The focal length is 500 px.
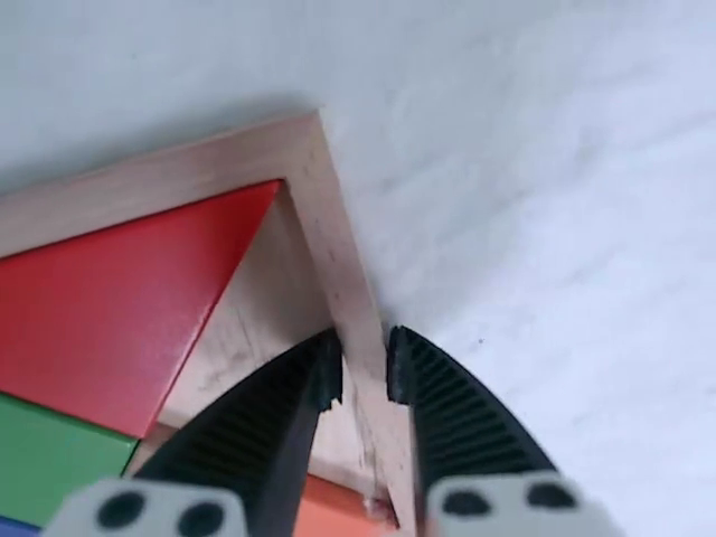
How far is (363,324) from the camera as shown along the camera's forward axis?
0.373ft

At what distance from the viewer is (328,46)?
97 mm

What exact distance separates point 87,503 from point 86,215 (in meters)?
0.053

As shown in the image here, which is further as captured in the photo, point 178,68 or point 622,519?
point 622,519

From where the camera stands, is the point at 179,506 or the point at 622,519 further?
the point at 622,519

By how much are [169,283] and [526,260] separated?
8.0cm

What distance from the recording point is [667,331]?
133 millimetres

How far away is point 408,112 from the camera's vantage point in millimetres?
103

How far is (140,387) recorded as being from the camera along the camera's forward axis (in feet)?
0.364

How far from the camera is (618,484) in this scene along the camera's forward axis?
0.155 m

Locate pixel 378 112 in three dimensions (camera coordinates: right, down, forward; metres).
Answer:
(0.002, -0.032, 0.103)

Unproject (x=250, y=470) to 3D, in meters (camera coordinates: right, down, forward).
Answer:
(-0.019, 0.033, 0.082)

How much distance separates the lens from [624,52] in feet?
0.337

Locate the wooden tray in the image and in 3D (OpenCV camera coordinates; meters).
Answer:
(331, 229), at (-0.008, -0.008, 0.103)

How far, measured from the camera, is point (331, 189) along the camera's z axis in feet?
0.328

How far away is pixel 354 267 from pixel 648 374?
0.090m

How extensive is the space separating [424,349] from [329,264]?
2.9 cm
